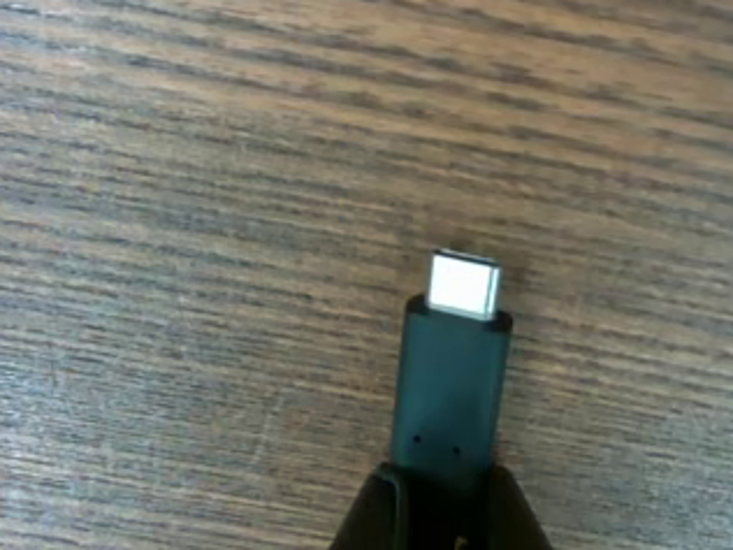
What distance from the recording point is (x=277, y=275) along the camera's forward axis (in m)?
0.09

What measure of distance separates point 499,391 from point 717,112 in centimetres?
4.0

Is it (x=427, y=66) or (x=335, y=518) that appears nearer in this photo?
(x=427, y=66)

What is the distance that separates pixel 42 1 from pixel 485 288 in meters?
0.06

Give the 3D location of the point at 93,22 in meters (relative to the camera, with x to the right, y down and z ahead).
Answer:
(-0.029, -0.027, 0.083)

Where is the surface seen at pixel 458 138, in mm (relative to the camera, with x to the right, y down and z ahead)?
(10, -15, 83)

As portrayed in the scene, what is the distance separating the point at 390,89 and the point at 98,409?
0.179ft

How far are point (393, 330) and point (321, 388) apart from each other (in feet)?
0.04

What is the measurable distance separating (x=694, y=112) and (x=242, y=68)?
0.164ft

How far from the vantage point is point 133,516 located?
0.10 metres

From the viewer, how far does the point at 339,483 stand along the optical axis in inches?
3.90

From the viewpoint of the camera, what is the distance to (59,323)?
0.10 m

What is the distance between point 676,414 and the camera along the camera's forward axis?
91 millimetres

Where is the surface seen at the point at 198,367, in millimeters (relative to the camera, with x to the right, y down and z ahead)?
(-20, 11, 96)

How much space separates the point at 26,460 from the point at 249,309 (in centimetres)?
3.7

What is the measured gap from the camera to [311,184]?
0.283 feet

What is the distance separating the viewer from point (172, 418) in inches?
3.88

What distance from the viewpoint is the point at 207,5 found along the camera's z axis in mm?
81

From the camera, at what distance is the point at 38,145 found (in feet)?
0.29
